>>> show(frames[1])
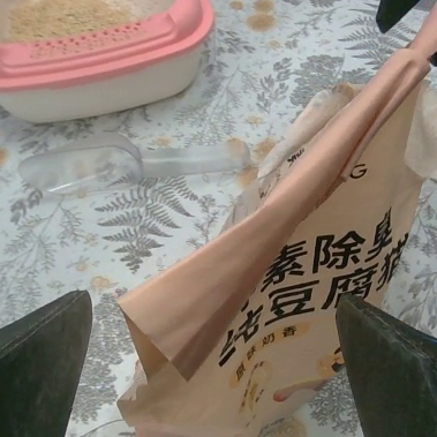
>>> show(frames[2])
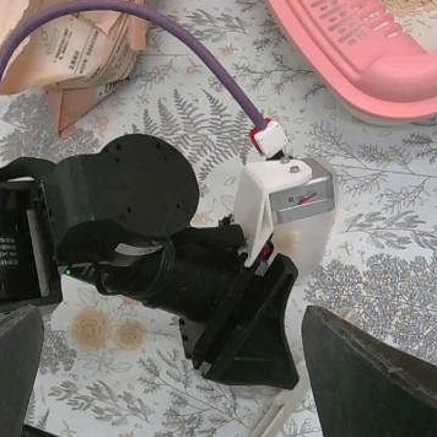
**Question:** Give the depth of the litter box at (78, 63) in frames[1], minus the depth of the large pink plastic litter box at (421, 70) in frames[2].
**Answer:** 9.8 cm

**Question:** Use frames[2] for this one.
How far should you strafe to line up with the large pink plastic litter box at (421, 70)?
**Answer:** 18.2 cm to the right

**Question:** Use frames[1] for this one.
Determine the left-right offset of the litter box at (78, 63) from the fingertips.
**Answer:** 14.0 cm to the left

